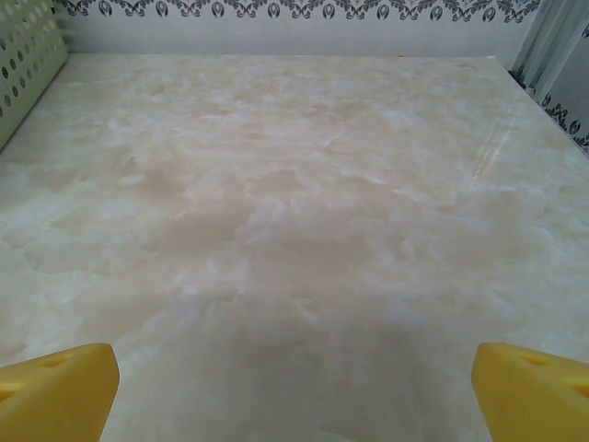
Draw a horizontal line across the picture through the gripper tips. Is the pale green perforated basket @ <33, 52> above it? Yes.
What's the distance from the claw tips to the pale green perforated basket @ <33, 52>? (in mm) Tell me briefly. Estimated at 375 mm.
